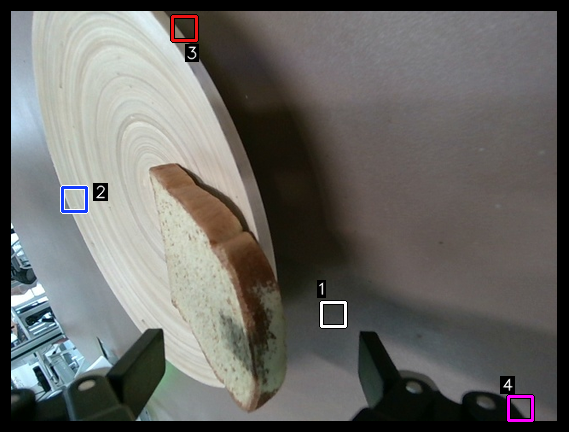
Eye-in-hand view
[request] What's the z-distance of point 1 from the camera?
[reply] 0.20 m.
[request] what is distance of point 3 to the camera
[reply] 0.19 m.
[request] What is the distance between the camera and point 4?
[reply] 0.14 m.
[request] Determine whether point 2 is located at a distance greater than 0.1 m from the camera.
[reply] Yep.
